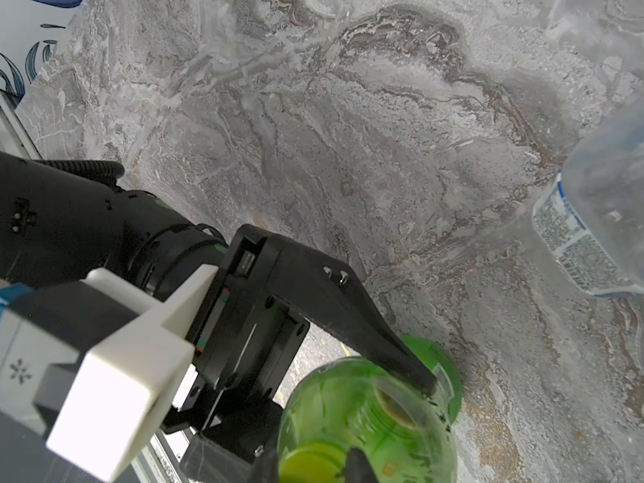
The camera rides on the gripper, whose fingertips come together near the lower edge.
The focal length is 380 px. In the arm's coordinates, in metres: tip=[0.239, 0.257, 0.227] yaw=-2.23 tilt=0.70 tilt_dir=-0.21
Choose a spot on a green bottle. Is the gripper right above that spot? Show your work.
Green bottle: at (351, 407)
Going straight down, the gripper lands at: (320, 470)
Error right in the picture ~ 0.000 m
Error up in the picture ~ 0.009 m
Picture right, in the arm's axes = (cos(yaw), sin(yaw)) = (cos(-2.23), sin(-2.23)) = (-0.612, -0.790)
Picture up, in the arm's axes = (-sin(yaw), cos(yaw)) = (0.790, -0.612)
Move = error right * picture right + error up * picture up = 0.000 * (-0.612, -0.790) + 0.009 * (0.790, -0.612) = (0.007, -0.006) m
New position = tip + move = (0.239, 0.257) + (0.007, -0.006) = (0.246, 0.251) m
Length of the move = sqrt(0.007**2 + (-0.006)**2) = 0.009 m
Lined up (within 0.02 m)? 0.009 < 0.02, so yes
